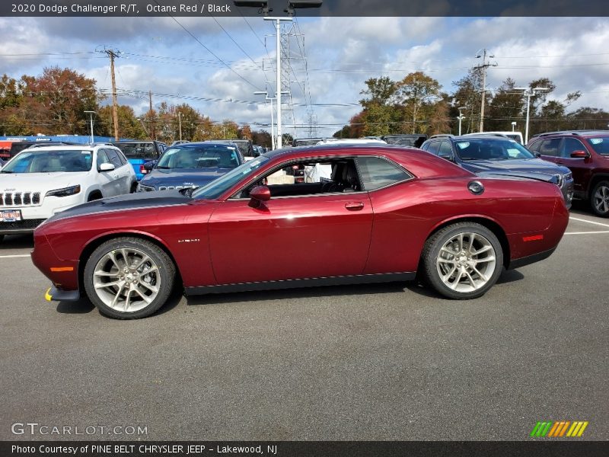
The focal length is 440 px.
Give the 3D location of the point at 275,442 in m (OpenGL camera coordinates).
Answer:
(-0.15, -1.16, -2.39)

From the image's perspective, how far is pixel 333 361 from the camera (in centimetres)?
324

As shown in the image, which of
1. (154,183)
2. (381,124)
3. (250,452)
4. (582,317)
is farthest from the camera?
(381,124)

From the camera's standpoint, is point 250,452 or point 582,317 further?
point 582,317

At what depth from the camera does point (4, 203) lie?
692 cm

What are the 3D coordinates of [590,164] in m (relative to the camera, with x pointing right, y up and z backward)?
(6.38, 1.44, -9.89)

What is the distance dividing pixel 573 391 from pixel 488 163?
691 centimetres

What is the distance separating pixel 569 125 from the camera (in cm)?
7600

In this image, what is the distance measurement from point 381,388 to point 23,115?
91152 mm

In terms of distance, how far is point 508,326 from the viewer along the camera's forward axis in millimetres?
3807

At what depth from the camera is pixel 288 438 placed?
2.42 m

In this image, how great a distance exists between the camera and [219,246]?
4016mm

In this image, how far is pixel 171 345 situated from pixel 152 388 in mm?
655

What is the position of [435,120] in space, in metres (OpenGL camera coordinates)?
(20.16, 16.54, -68.00)

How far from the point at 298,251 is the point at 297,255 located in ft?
0.13

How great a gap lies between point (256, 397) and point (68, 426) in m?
1.09

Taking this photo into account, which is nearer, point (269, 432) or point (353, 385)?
point (269, 432)

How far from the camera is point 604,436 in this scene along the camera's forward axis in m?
2.37

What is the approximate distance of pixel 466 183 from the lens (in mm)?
4414

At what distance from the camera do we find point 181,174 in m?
8.10

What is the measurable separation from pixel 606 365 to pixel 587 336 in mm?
501

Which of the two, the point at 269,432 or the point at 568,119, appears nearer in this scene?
the point at 269,432

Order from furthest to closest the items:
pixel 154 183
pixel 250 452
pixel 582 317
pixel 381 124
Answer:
1. pixel 381 124
2. pixel 154 183
3. pixel 582 317
4. pixel 250 452
